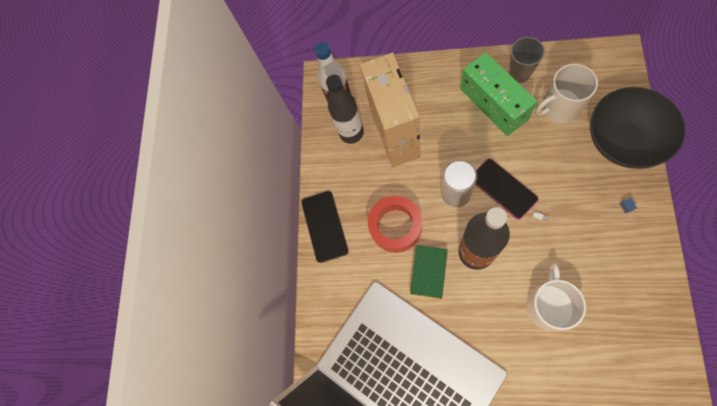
Let me check the distance from the mug seen at (570, 87) to the laptop seen at (395, 362). In metres, please. Return JSON. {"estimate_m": 0.712}
Please compare the mug seen at (570, 87) and the box seen at (392, 109) and say which is nearer to the camera. Return JSON. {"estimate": "box"}
From the camera's point of view, is the point at (283, 331) or the sponge seen at (429, 271) farther away? Return JSON. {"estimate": "point at (283, 331)"}
Could you estimate how far the laptop seen at (395, 362) is from the camera? In metres, please. Return JSON. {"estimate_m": 0.959}
Distance of the point at (386, 138) relative to the box seen at (392, 109)? In metres, please. Return JSON. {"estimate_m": 0.059}
what is distance of the point at (254, 242) to the camera
In metres, please. Return JSON. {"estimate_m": 1.119}
At what distance from the camera does the point at (307, 96) appear? In metres, please. Return JSON. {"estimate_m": 1.170}
How far is it from the sponge seen at (429, 271) over to the point at (213, 30)? In metres, please. Return JSON. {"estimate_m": 0.650}
